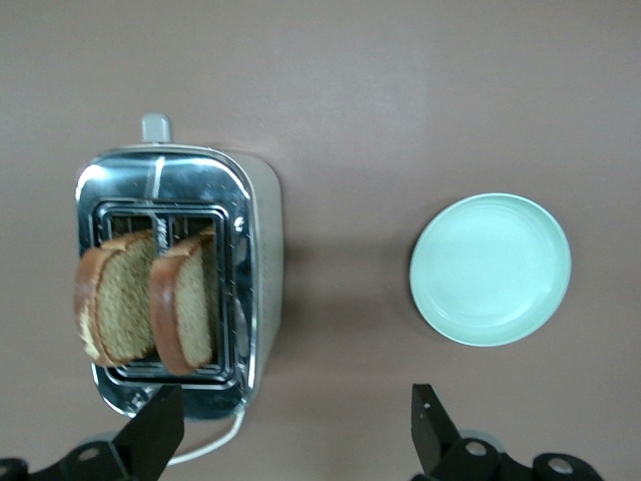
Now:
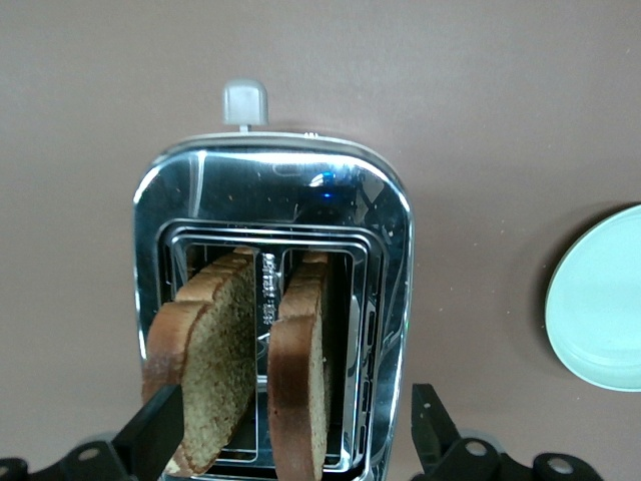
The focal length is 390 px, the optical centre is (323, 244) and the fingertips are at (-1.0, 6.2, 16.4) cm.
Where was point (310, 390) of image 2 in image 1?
[176, 295]
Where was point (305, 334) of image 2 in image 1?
[176, 262]
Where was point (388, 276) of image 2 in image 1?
[236, 231]
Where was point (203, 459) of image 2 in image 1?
[118, 354]
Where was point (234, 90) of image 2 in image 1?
[148, 120]
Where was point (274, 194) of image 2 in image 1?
[162, 181]
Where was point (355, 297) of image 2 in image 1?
[217, 247]
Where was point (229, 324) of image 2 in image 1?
[142, 270]
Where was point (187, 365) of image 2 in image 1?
[103, 283]
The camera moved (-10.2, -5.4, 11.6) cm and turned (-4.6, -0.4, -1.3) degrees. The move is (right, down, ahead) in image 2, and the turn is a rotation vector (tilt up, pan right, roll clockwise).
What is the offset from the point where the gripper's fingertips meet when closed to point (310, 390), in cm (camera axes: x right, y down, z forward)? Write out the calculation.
Match in image 1: (176, 295)
Lens distortion: small
Without the rotation = (176, 295) rotated by (4.6, 0.4, 1.3) degrees = (179, 260)
Disparity in x = 179 - 310 = -131 px
Pixels from centre = 179 - 323 = -144 px
Depth = (focal length · move right - pixels from centre · move ahead) / disparity = (390 · (-10.2) - (-144) · 11.6) / (-131) = (-3978 - (-1670.4)) / (-131) = -2307.6 / (-131) = 17.6 cm
Right of the camera = (x - centre x) · depth / focal length = (310 - 323) · 17.6 / 390 = -0.6 cm
Down from the camera = (y - centre y) · depth / focal length = (390 - 244) · 17.6 / 390 = 6.6 cm
Offset = (right, down, depth) - fingertips = (-0.6, 6.6, 17.6) - (-1.0, 6.2, 16.4) = (0.4, 0.4, 1.2) cm
If I closed now, would that point be between the fingertips? maybe
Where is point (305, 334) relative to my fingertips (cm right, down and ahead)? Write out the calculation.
Match in image 1: (176, 262)
Lens distortion: small
Without the rotation = (176, 262) rotated by (4.6, 0.4, 1.3) degrees = (179, 227)
Disparity in x = 179 - 305 = -126 px
Pixels from centre = 179 - 323 = -144 px
Depth = (focal length · move right - pixels from centre · move ahead) / disparity = (390 · (-10.2) - (-144) · 11.6) / (-126) = (-3978 - (-1670.4)) / (-126) = -2307.6 / (-126) = 18.3 cm
Right of the camera = (x - centre x) · depth / focal length = (305 - 323) · 18.3 / 390 = -0.8 cm
Down from the camera = (y - centre y) · depth / focal length = (334 - 244) · 18.3 / 390 = 4.2 cm
Offset = (right, down, depth) - fingertips = (-0.8, 4.2, 18.3) - (-1.0, 6.2, 16.4) = (0.2, -2.0, 1.9) cm
If I closed now, would that point be between the fingertips? no
